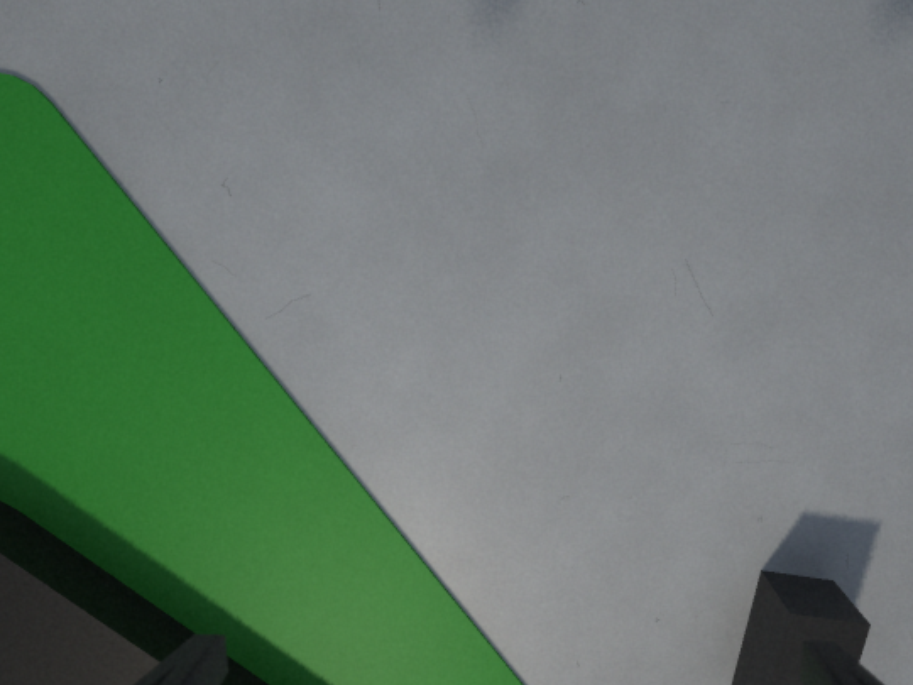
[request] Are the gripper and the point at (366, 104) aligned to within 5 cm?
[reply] No
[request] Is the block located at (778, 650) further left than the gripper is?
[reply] No
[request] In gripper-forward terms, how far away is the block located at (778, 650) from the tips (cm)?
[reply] About 9.2 cm
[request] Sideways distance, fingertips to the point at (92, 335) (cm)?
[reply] Left: 11.7 cm
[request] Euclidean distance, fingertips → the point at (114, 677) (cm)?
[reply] About 18.3 cm
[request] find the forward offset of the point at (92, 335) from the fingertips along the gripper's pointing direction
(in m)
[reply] About 0.112 m
